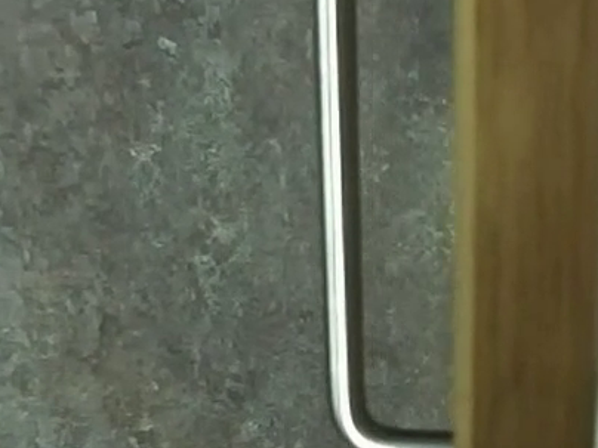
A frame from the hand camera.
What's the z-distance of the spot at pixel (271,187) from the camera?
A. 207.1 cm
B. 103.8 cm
B
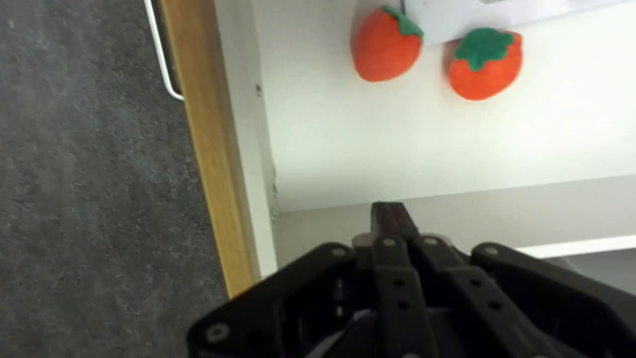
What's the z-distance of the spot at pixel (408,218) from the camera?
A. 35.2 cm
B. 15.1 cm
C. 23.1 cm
B
